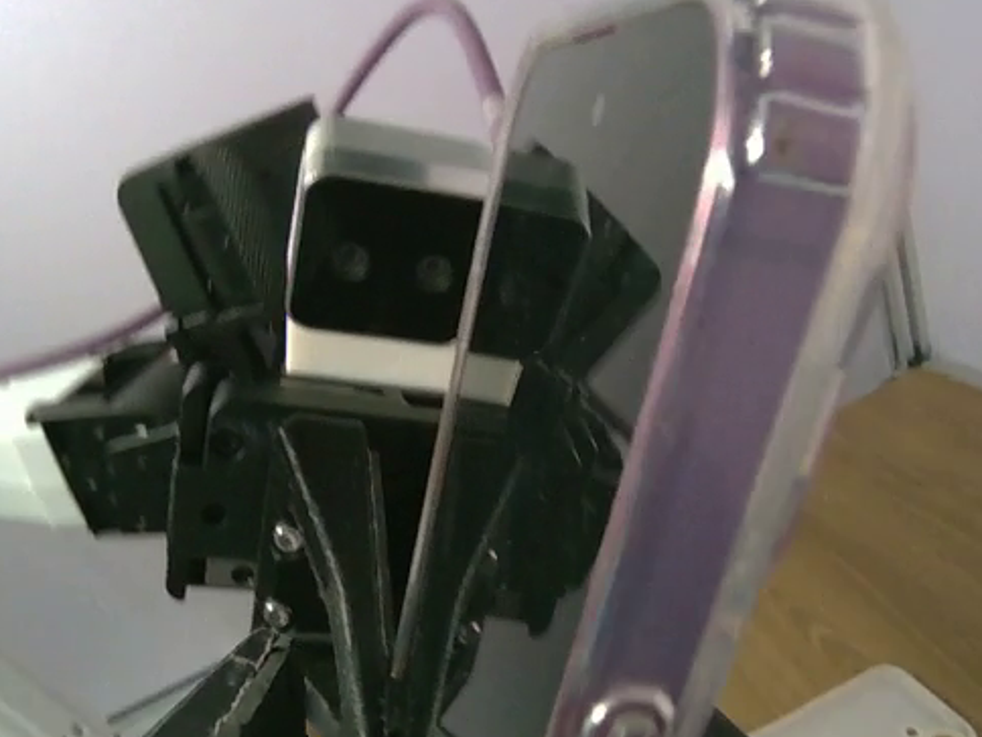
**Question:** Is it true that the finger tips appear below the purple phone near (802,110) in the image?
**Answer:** yes

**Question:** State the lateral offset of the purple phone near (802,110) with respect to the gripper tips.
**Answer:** right 0.02 meters

